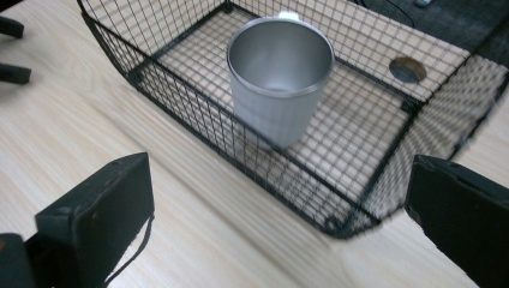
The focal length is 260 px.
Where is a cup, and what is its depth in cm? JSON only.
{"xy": [280, 53], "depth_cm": 26.4}
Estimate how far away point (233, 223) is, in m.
0.256
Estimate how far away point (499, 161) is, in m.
0.285
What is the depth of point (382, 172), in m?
0.275
